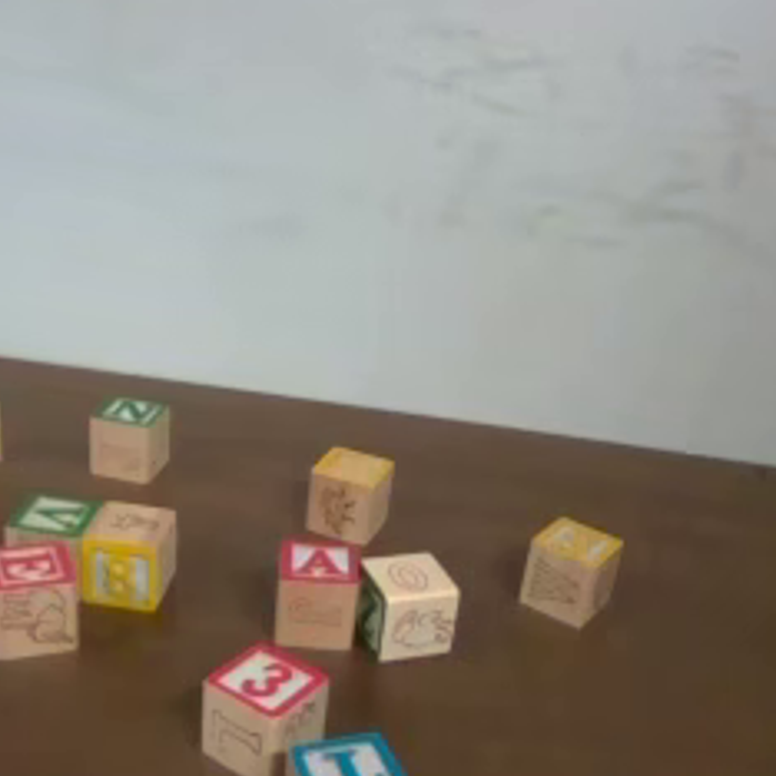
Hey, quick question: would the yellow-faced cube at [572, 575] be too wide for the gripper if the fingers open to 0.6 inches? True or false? true
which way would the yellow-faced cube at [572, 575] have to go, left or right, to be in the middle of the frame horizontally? left
